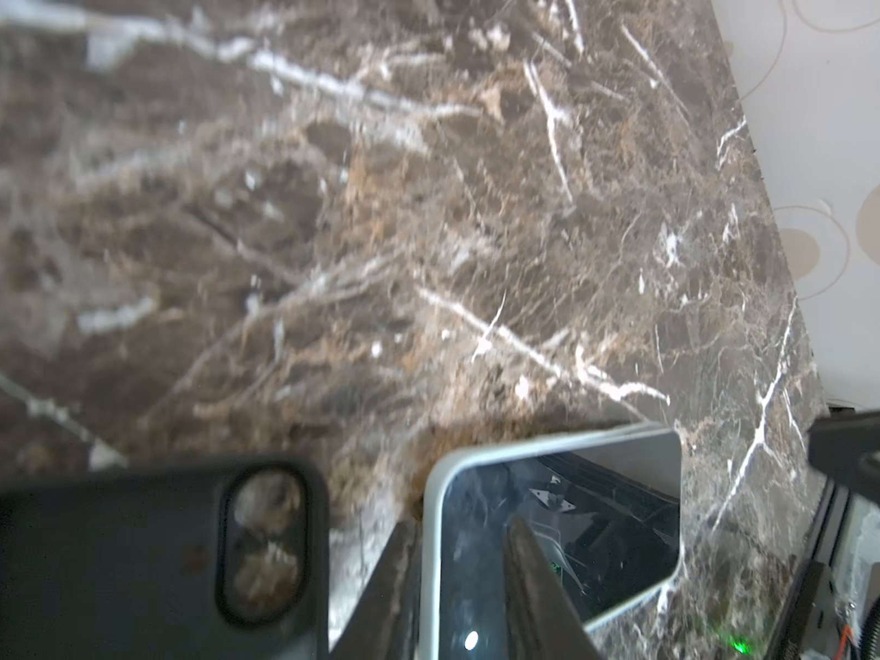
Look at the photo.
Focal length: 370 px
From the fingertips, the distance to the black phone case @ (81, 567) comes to 8.5 cm.
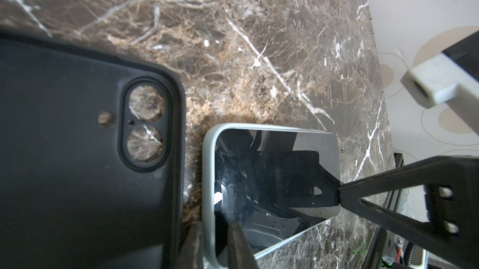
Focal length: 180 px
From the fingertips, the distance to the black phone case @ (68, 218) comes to 6.2 cm.
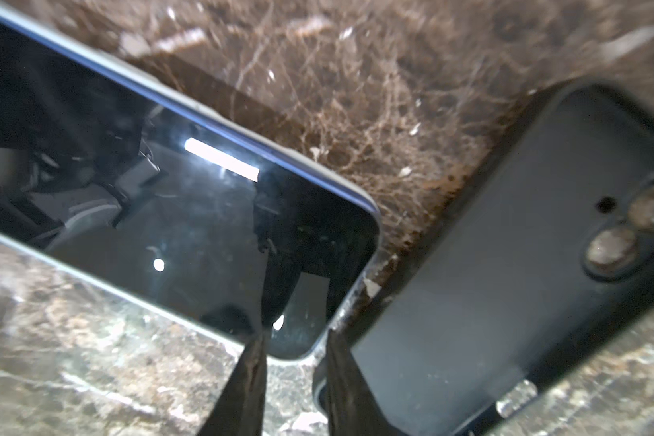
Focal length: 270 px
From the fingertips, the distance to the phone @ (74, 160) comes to 9.6 cm.
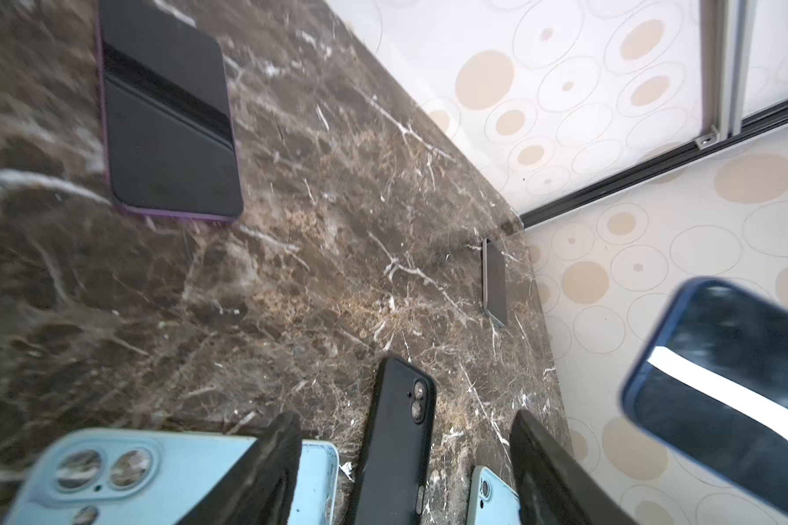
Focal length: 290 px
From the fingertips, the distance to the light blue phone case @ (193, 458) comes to 13.9 cm.
